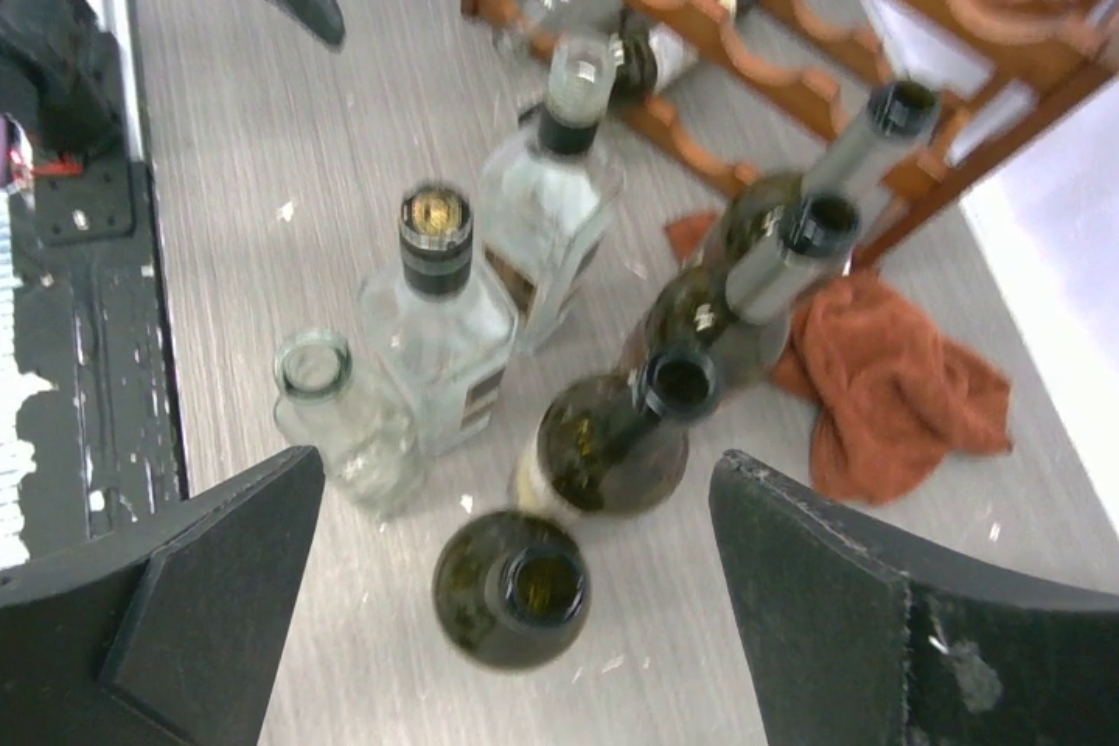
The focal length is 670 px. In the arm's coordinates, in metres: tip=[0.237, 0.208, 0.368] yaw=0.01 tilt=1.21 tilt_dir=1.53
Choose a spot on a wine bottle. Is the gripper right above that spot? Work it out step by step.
Wine bottle: pixel (510, 586)
Going straight down, the gripper lands at: (461, 542)
Error right in the image ≈ 0.010 m
Error up in the image ≈ -0.024 m
Image right, in the arm's axes = (cos(yaw), sin(yaw)) = (cos(0.01), sin(0.01)) = (1.000, 0.010)
Image up, in the arm's axes = (-sin(yaw), cos(yaw)) = (-0.010, 1.000)
Move = error right × image right + error up × image up = 0.010 × (1.000, 0.010) + (-0.024) × (-0.010, 1.000) = (0.010, -0.024) m
Goal = tip + move = (0.237, 0.208) + (0.010, -0.024) = (0.247, 0.184) m
Length of the move = √(0.010² + (-0.024)²) = 0.026 m
Lined up (within 0.02 m)? 0.026 ≥ 0.02, so no
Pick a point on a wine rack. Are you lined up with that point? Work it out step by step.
Wine rack: pixel (1056, 45)
Going straight down, the gripper lands at: (461, 542)
Error right in the image ≈ 0.295 m
Error up in the image ≈ 0.246 m
Image right, in the arm's axes = (cos(yaw), sin(yaw)) = (cos(0.01), sin(0.01)) = (1.000, 0.010)
Image up, in the arm's axes = (-sin(yaw), cos(yaw)) = (-0.010, 1.000)
Move = error right × image right + error up × image up = 0.295 × (1.000, 0.010) + 0.246 × (-0.010, 1.000) = (0.293, 0.249) m
Goal = tip + move = (0.237, 0.208) + (0.293, 0.249) = (0.530, 0.457) m
Length of the move = √(0.293² + 0.249²) = 0.385 m
Lined up (within 0.02 m)? 0.385 ≥ 0.02, so no
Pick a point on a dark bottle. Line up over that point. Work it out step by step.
Dark bottle: pixel (721, 306)
Going straight down, the gripper lands at: (461, 542)
Error right in the image ≈ 0.122 m
Error up in the image ≈ 0.111 m
Image right, in the arm's axes = (cos(yaw), sin(yaw)) = (cos(0.01), sin(0.01)) = (1.000, 0.010)
Image up, in the arm's axes = (-sin(yaw), cos(yaw)) = (-0.010, 1.000)
Move = error right × image right + error up × image up = 0.122 × (1.000, 0.010) + 0.111 × (-0.010, 1.000) = (0.121, 0.112) m
Goal = tip + move = (0.237, 0.208) + (0.121, 0.112) = (0.358, 0.320) m
Length of the move = √(0.121² + 0.112²) = 0.165 m
Lined up before the move (within 0.02 m)? 0.165 ≥ 0.02, so no
